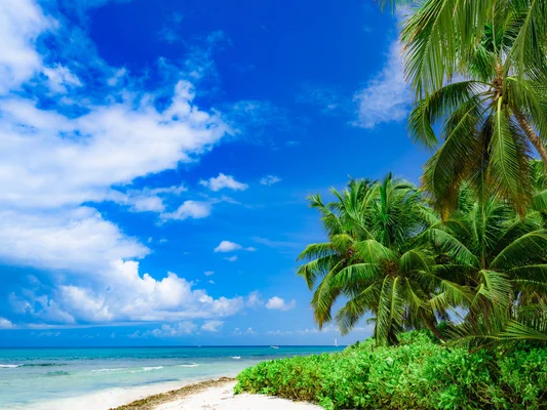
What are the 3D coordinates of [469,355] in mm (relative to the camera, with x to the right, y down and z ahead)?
(2560, 1963, 5734)

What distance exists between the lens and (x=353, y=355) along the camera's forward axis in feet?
30.3

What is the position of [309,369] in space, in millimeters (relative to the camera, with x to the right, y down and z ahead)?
(734, 3350, 8981)

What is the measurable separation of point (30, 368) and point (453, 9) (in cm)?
4256

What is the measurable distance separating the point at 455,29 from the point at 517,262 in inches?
407

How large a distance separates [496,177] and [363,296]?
7.36m

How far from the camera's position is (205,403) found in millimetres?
10635

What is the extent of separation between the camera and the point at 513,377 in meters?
5.24

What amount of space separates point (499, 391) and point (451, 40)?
418 cm

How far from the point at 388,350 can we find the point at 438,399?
2.49m

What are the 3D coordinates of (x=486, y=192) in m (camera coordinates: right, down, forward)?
(4.95, -0.30, 10.17)

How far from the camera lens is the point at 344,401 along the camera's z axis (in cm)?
743

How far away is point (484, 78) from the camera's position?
9555 millimetres

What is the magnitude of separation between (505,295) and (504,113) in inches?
201

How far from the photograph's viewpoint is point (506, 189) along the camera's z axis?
8.57 m

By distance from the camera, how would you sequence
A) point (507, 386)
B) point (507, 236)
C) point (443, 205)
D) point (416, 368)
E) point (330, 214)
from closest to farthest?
point (507, 386)
point (416, 368)
point (443, 205)
point (507, 236)
point (330, 214)

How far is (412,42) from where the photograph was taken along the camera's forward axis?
5.31 meters

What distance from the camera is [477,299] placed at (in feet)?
35.4

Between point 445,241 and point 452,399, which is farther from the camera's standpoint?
point 445,241

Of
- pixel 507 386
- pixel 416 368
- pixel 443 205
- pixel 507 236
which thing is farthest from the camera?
pixel 507 236

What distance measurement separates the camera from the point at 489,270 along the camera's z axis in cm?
1297

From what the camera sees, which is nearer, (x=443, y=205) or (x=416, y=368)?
(x=416, y=368)

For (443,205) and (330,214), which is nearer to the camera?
(443,205)
